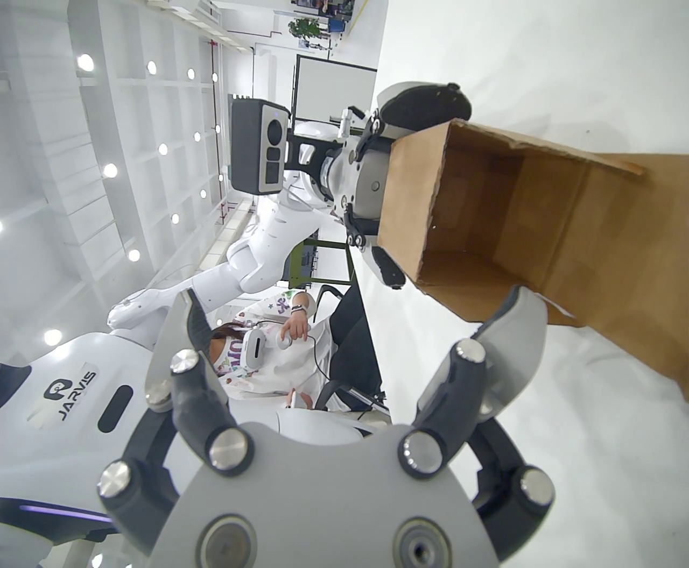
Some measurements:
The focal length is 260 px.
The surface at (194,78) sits 498.8 cm from the camera.
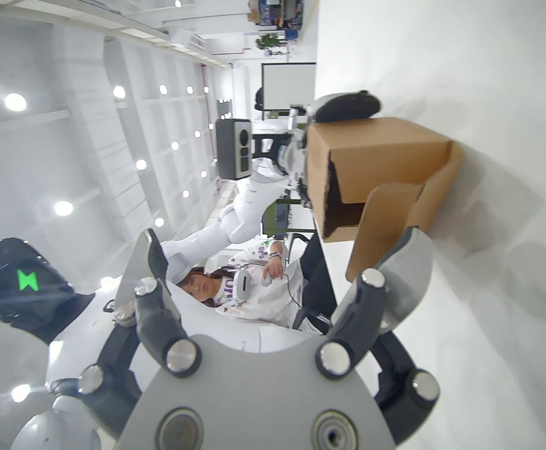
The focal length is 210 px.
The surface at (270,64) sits 143.1 cm from the camera.
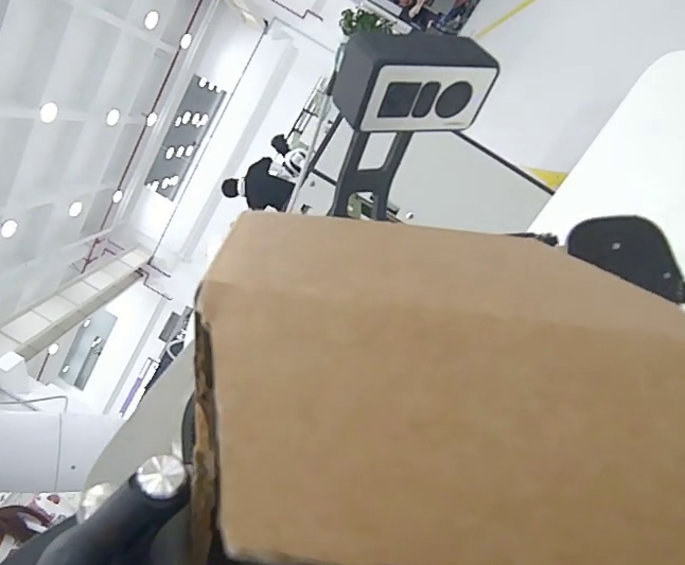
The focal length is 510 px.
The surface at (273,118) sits 588.0 cm from the camera.
